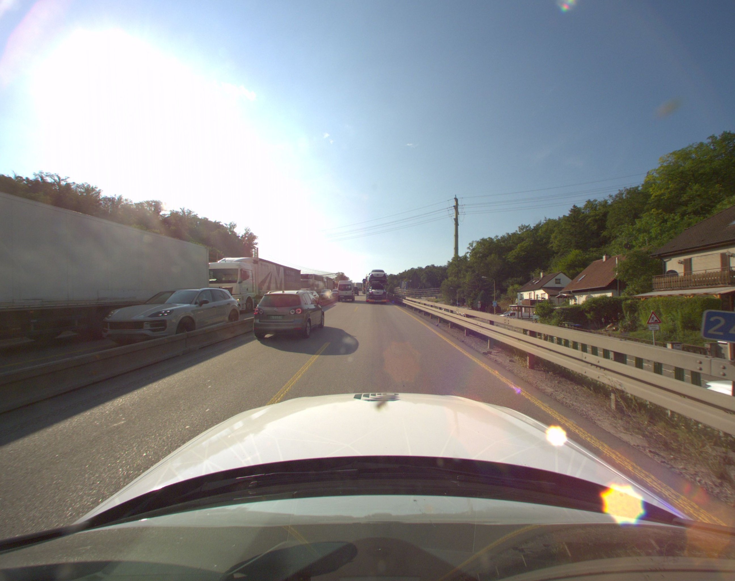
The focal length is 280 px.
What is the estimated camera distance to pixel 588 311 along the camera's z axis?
2724 cm

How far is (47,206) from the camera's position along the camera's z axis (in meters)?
7.60

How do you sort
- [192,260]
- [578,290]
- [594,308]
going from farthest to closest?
[578,290] → [594,308] → [192,260]

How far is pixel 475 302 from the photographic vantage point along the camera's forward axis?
59724mm

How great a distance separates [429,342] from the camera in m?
8.13

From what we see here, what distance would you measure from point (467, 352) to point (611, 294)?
114 feet

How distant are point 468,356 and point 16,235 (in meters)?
11.5

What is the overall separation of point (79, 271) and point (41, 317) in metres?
1.52

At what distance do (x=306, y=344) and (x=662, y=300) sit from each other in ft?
81.7

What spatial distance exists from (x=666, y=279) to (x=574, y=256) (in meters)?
40.3

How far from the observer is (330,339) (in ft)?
28.7

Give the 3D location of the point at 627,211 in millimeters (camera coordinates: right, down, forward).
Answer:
(57818, -17327, 62525)

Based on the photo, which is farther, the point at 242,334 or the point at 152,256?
the point at 152,256

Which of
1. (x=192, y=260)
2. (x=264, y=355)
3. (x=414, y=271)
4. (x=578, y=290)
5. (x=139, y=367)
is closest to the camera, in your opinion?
(x=139, y=367)

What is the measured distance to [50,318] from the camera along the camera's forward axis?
27.8ft

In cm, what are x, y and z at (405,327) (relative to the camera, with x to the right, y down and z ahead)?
(138, 158, 1148)

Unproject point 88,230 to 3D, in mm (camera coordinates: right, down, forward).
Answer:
(-8950, -1810, 8678)

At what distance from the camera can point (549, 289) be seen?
47.8 metres

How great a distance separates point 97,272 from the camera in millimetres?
8920

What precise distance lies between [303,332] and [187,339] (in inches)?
118

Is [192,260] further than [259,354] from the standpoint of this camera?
Yes

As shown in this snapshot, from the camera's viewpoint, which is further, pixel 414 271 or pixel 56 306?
pixel 414 271

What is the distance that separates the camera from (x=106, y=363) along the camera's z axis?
16.1 feet
